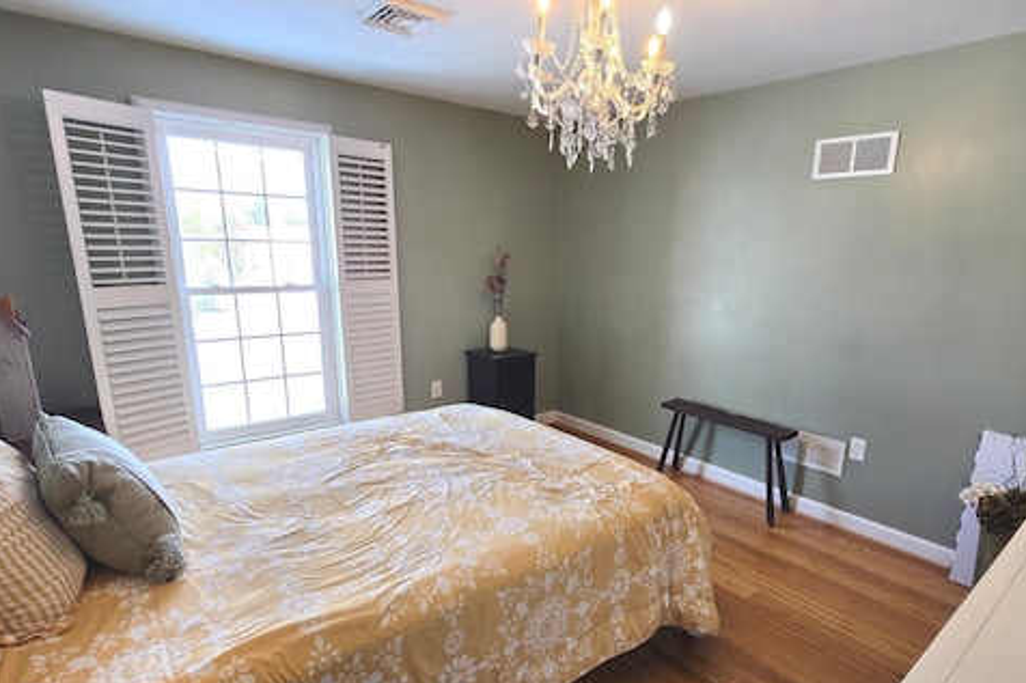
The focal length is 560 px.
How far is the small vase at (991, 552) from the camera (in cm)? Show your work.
Edges: (982, 530), (974, 584)
True size ~ 23.0 cm
Size in pixels = sqrt((982 - 974)**2 + (584 - 530)**2) = 55 px
Depth = focal length * true size / size in pixels = 560 * 23.0 / 55 = 234.2 cm
